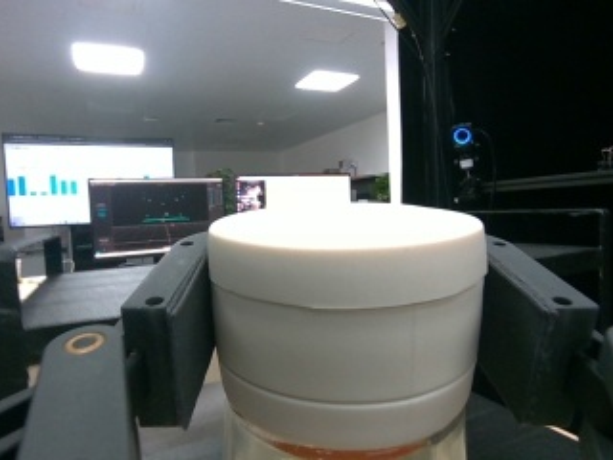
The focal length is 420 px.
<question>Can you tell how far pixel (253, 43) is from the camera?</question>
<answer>roughly 364.2 centimetres</answer>
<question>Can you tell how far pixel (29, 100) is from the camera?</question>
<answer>roughly 439.9 centimetres</answer>
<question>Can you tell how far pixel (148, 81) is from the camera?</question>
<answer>roughly 421.2 centimetres</answer>
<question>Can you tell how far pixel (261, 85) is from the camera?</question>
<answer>roughly 447.2 centimetres</answer>
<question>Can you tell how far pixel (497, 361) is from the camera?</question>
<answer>roughly 8.5 centimetres</answer>
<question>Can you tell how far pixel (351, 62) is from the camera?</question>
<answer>roughly 409.6 centimetres</answer>
